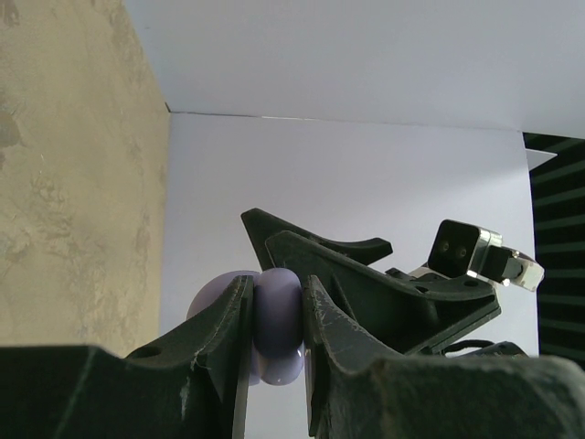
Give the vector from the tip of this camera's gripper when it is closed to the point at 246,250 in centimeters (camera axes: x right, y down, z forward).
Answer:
(-10.3, 3.5, 63.2)

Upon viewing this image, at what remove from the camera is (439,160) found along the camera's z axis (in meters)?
0.908

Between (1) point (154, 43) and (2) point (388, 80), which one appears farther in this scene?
(2) point (388, 80)

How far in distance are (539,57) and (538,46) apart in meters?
0.040

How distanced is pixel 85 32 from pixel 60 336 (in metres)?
0.300

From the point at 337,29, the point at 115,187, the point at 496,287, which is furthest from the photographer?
the point at 337,29

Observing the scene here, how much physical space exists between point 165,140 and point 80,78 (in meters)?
0.406

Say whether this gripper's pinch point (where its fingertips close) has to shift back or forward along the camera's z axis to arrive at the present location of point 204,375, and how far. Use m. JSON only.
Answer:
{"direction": "back", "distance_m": 0.087}

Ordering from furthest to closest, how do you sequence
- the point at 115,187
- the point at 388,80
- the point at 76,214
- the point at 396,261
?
the point at 396,261 > the point at 388,80 > the point at 115,187 > the point at 76,214

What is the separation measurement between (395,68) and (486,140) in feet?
1.380

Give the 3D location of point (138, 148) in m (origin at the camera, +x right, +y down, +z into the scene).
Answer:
(-0.248, -0.115, 0.552)

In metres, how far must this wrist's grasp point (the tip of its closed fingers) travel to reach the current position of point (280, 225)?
0.102

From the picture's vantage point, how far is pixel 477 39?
1.964 feet

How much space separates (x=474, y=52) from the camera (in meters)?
0.631

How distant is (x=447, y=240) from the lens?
267mm

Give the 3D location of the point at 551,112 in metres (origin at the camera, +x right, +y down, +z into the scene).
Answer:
(0.618, -0.268, 0.853)

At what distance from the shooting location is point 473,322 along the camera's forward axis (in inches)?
7.11

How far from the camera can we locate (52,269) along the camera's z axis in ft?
0.995

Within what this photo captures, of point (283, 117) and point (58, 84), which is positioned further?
point (283, 117)

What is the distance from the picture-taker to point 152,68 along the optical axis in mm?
633

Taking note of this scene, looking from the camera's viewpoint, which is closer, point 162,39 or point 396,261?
point 162,39

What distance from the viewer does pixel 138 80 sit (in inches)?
21.35

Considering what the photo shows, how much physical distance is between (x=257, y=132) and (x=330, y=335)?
801 millimetres

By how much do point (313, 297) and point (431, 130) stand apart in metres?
0.913

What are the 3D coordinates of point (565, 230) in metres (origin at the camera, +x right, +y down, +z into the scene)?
(1.553, 0.043, 2.035)

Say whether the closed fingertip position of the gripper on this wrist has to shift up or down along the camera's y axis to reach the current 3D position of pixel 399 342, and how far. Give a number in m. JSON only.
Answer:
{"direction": "down", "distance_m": 0.035}

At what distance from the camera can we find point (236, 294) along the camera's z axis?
115mm
